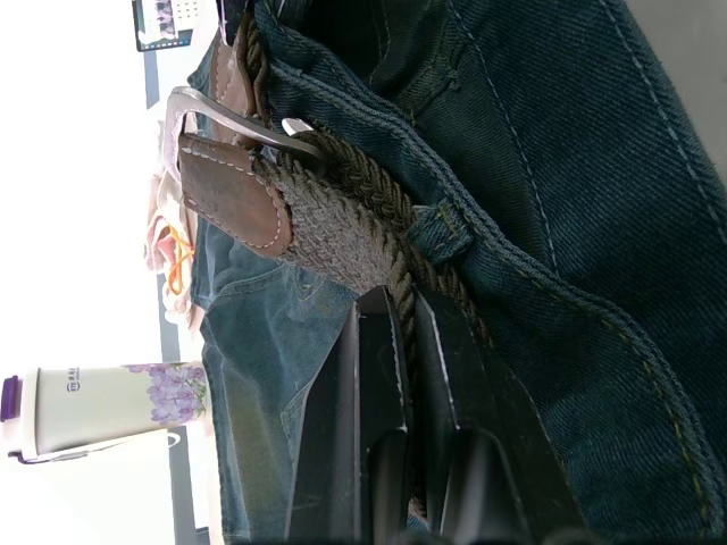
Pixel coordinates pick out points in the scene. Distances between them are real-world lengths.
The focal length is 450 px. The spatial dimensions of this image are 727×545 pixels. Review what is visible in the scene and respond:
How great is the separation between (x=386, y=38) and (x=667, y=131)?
0.314 ft

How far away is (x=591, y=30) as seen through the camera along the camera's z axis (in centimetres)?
9.4

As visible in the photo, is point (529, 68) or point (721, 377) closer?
point (721, 377)

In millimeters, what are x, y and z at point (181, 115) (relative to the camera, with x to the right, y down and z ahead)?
(-50, -43, 120)

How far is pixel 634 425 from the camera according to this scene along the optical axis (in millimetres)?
85

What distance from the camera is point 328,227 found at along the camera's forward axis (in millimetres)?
109

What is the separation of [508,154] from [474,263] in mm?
31

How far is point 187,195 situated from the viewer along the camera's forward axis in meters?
0.136

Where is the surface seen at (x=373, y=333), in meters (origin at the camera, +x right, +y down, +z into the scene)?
(0.002, 0.010, 0.072)

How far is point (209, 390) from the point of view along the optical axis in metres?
0.453

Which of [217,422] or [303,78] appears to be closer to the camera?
[303,78]

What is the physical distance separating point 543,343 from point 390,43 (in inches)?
4.27

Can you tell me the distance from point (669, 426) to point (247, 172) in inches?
4.22

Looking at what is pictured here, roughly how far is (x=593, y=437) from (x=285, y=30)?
4.86 inches

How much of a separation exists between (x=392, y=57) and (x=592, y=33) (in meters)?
0.069

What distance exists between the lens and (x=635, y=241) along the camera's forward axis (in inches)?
3.42

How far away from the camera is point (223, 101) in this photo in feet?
0.446

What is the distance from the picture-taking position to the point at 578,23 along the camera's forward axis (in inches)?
3.75

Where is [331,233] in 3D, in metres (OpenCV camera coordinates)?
(-0.008, -0.010, 0.108)

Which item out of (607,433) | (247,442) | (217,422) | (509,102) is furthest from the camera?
(217,422)

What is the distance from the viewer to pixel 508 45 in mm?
108

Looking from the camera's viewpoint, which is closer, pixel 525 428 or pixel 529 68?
pixel 525 428

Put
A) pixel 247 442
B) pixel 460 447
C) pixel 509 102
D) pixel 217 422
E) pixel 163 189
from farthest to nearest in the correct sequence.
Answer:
1. pixel 163 189
2. pixel 217 422
3. pixel 247 442
4. pixel 509 102
5. pixel 460 447
